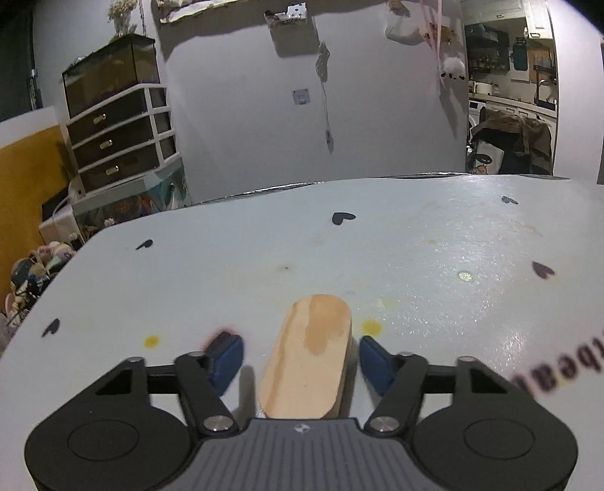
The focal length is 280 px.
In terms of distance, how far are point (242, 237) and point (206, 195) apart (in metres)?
0.81

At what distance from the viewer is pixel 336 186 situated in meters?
0.39

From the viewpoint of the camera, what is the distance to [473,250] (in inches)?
9.24

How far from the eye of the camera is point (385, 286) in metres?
0.21

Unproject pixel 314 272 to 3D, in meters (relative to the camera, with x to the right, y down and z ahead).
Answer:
(0.011, -0.003, 0.237)

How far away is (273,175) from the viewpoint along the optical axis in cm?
97.9

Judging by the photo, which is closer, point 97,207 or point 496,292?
point 496,292

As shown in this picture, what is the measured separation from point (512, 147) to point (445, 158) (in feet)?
1.01

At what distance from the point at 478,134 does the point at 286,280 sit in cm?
108.3

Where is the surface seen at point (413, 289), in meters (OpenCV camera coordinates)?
(0.086, 0.011, 0.205)

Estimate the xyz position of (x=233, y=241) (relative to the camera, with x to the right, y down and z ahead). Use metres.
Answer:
(-0.073, -0.036, 0.297)

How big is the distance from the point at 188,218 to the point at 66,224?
0.69 m

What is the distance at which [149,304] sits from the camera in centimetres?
22.9

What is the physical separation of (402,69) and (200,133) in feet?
2.48

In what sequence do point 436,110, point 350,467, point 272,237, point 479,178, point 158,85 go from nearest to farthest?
point 350,467 < point 272,237 < point 479,178 < point 158,85 < point 436,110

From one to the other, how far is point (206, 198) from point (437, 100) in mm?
959

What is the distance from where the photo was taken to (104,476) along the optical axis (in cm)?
3.4

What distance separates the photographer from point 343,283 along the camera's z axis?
0.22 meters

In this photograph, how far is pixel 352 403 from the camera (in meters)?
0.14

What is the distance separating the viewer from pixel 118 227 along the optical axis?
40.3 cm

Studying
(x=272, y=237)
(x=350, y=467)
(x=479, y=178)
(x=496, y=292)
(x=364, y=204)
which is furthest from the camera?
(x=479, y=178)

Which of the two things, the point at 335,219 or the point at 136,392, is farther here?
the point at 335,219

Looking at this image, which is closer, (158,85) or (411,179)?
(411,179)
